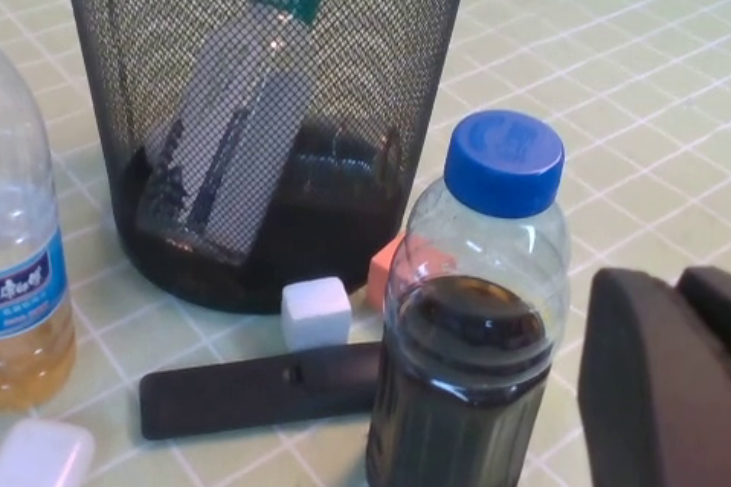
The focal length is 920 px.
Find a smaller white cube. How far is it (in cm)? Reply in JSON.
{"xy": [318, 312], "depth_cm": 48.6}
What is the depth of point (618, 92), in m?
0.705
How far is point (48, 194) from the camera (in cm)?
41.7
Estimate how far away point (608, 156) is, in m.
0.643
